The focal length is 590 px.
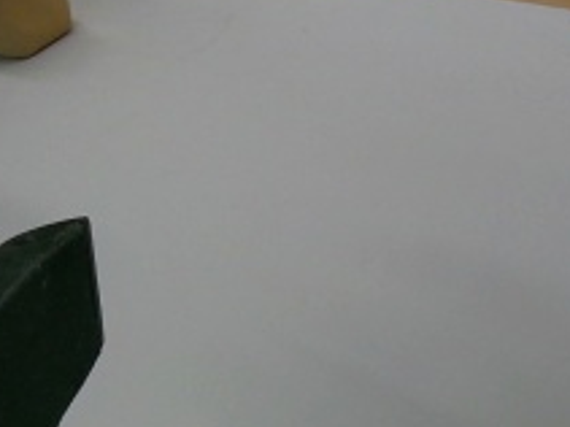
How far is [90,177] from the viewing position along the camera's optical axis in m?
0.312

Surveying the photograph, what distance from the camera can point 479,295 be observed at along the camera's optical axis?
228 millimetres

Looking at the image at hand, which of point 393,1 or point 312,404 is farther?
point 393,1

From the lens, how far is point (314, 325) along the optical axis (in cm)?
22.8

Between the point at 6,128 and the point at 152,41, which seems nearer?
the point at 6,128

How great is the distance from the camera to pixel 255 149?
0.312 metres

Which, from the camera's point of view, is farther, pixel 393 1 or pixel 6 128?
pixel 393 1

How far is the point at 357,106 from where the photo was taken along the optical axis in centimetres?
33.0

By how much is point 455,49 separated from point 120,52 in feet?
0.739

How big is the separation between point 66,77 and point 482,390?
323 mm

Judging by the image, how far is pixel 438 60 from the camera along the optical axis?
0.354m

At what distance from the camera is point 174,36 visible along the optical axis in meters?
0.417

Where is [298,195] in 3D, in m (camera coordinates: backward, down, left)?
(-0.282, -0.009, -0.007)

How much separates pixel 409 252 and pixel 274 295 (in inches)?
2.36

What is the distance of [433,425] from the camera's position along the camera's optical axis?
7.60 inches

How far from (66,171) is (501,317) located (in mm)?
229

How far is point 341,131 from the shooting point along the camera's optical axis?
1.033ft

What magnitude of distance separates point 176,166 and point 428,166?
12.9 cm

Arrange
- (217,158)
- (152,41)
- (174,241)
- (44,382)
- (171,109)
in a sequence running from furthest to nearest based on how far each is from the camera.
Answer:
1. (152,41)
2. (171,109)
3. (217,158)
4. (174,241)
5. (44,382)

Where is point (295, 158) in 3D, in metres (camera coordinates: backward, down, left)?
(-0.303, -0.029, -0.006)

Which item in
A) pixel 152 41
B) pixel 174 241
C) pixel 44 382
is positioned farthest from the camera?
pixel 152 41

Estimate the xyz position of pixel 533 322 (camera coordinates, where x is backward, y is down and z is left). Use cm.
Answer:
(-21.5, 4.1, -9.3)

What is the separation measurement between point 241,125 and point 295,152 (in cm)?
4.2
